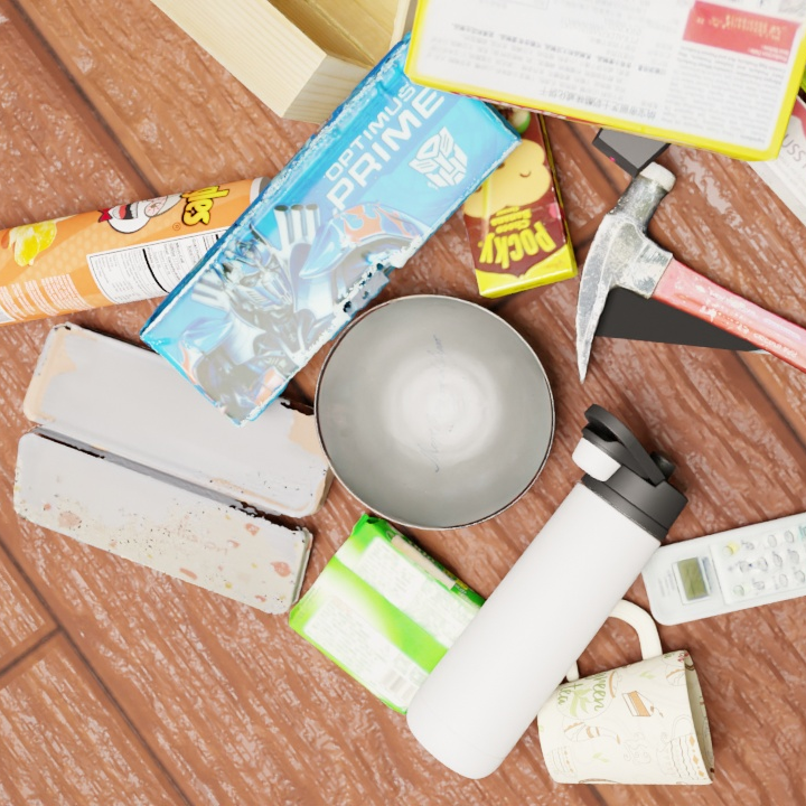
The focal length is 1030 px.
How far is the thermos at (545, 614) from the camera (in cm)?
63.7
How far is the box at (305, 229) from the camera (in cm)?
60.5
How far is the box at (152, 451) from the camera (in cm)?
70.3
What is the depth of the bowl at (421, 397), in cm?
66.0
